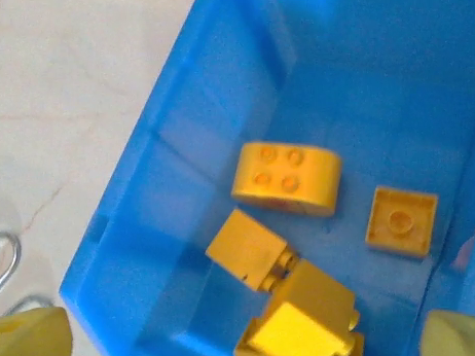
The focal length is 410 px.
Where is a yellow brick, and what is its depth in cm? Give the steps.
Location: (288, 178)
Edges: (238, 168), (337, 185)
Size in pixels = sqrt((337 - 238)**2 + (185 - 168)**2) = 100 px
Physical size ~ 5.7 cm
Depth = focal length * physical size / size in pixels = 410 * 5.7 / 100 = 23.4 cm
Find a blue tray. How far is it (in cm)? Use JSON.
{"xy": [409, 56], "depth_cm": 23.3}
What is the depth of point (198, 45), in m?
0.192
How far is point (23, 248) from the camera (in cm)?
32.2
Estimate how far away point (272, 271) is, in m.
0.221
